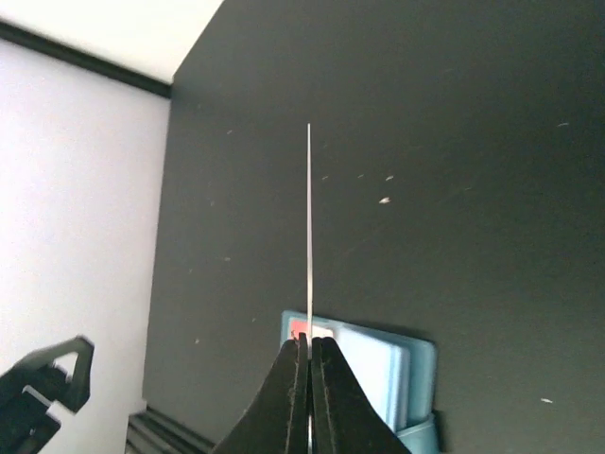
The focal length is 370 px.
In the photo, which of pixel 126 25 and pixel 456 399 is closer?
pixel 456 399

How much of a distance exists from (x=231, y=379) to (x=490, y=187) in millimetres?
351

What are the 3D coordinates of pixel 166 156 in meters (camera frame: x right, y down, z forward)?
(-0.286, -0.155, 0.799)

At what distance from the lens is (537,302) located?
0.624 feet

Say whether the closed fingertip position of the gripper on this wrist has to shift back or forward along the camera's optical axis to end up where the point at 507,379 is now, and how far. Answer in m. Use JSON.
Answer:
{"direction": "forward", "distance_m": 0.101}

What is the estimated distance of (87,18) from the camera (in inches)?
28.09

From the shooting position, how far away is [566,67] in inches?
7.72

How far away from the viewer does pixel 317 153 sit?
1.195 ft

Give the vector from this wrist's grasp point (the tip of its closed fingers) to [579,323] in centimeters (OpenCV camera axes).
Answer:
(13.1, 1.3, 7.9)

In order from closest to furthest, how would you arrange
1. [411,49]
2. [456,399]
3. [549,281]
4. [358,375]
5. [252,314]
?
[549,281] < [456,399] < [358,375] < [411,49] < [252,314]

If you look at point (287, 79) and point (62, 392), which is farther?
point (287, 79)

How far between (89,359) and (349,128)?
0.297 meters

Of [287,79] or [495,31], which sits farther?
[287,79]

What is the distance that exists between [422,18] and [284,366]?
11.73 inches

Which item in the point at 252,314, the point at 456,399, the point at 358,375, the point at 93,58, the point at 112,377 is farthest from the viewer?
the point at 93,58

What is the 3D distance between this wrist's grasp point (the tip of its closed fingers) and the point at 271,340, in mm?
296

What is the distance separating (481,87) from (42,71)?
2.857 ft

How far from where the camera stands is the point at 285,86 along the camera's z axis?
435mm

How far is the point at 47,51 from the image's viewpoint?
2.491 ft

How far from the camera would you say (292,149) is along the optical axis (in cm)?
40.0

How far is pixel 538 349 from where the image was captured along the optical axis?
18.7cm

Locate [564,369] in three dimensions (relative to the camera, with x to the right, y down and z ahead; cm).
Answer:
(12.9, 6.8, 17.7)

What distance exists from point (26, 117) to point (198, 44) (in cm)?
37.2

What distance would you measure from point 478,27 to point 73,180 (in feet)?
2.548

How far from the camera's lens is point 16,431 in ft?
0.969

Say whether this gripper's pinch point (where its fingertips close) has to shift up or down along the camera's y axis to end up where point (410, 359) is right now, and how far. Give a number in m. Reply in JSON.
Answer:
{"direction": "down", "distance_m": 0.052}

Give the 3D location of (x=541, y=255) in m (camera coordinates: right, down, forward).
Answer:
(0.127, 0.014, 0.192)
